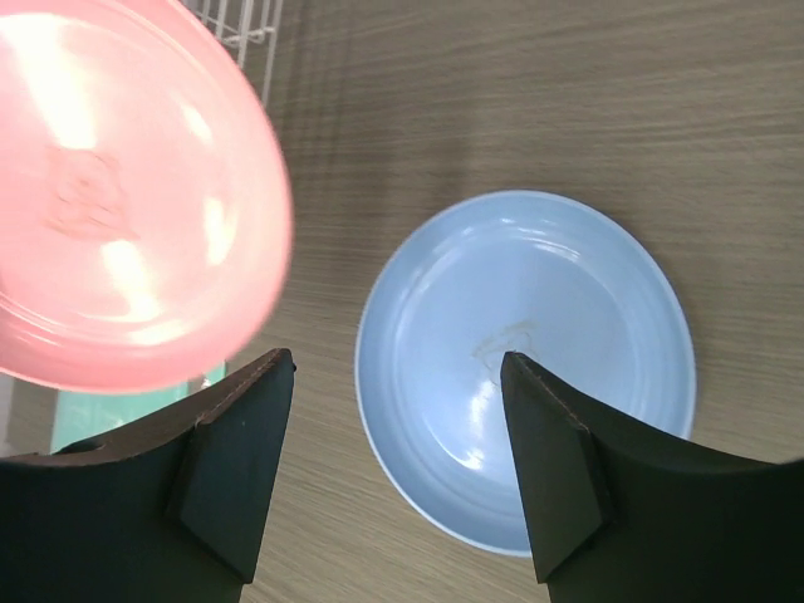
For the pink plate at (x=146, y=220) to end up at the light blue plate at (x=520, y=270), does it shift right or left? right
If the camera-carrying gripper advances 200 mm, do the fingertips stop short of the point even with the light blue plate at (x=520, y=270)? nope
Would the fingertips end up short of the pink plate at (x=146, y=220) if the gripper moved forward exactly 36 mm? yep
